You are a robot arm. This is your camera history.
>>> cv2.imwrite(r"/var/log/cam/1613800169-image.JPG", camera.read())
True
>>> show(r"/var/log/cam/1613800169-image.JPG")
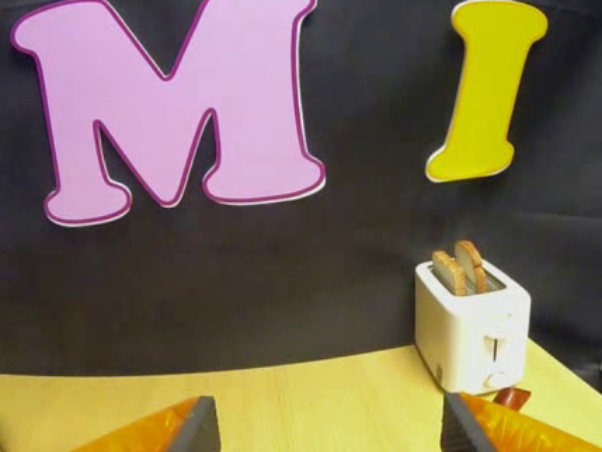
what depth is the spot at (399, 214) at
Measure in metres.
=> 0.632 m.
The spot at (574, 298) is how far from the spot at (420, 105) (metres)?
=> 0.482 m.
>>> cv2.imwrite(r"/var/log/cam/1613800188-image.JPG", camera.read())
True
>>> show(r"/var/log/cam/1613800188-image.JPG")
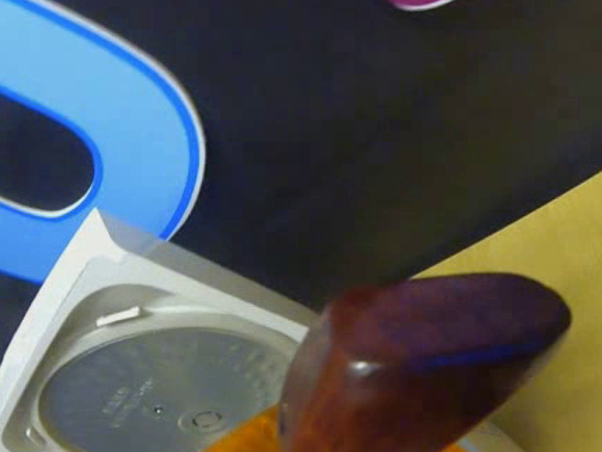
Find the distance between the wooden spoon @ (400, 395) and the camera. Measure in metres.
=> 0.056 m.
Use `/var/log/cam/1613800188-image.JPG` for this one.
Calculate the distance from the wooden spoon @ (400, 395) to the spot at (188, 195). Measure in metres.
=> 0.275 m.
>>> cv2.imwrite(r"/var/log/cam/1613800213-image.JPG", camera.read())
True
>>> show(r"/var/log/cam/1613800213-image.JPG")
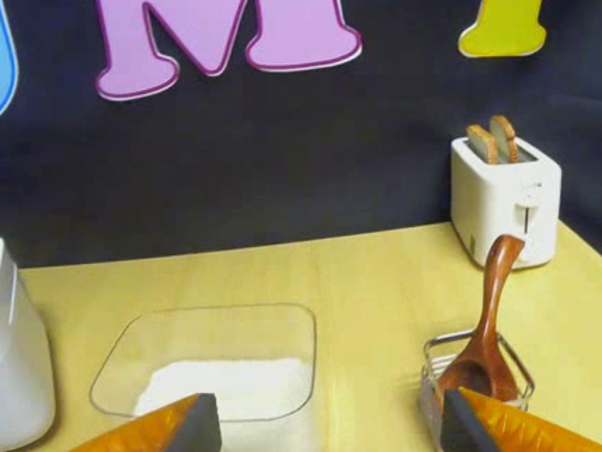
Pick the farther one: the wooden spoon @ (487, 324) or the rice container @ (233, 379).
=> The rice container.
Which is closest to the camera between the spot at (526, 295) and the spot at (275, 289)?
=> The spot at (526, 295).
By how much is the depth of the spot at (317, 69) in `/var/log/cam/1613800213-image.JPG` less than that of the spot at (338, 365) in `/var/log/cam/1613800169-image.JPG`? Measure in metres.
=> 0.129 m.
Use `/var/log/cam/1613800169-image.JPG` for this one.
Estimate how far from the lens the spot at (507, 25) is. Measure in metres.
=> 0.526 m.
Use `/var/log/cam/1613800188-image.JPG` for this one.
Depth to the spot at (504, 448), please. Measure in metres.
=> 0.326 m.
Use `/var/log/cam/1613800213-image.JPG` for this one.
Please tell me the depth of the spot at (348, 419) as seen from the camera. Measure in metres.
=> 0.416 m.
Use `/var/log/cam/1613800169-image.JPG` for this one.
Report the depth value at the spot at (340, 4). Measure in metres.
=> 0.476 m.
